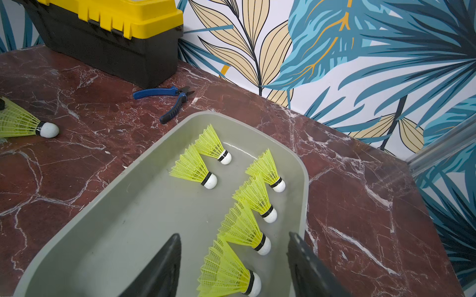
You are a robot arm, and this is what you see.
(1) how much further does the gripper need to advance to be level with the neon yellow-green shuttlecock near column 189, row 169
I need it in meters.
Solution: The neon yellow-green shuttlecock near column 189, row 169: 0.175 meters.
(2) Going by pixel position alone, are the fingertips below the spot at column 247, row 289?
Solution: No.
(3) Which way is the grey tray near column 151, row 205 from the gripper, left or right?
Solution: The answer is left.
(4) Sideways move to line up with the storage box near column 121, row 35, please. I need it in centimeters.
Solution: Estimate: 23.2 centimeters to the left.
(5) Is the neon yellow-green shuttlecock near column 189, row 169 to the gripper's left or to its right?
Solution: Confirmed: left.
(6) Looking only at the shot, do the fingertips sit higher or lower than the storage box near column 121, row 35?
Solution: In the shot, the fingertips appear lower than the storage box near column 121, row 35.
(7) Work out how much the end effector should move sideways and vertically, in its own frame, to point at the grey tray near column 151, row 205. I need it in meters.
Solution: To line the gripper up with the grey tray near column 151, row 205 in its own frame, it should move 0.136 meters to the left and 0.113 meters down.
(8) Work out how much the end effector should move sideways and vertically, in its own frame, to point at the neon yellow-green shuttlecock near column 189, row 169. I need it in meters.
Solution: It's 0.078 meters to the left and 0.072 meters down in the gripper's frame.
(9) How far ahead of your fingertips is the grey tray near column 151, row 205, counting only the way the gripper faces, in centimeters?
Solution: 13.9 centimeters more.
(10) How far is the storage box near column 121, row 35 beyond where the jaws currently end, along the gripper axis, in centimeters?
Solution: Around 33.1 centimeters to go.
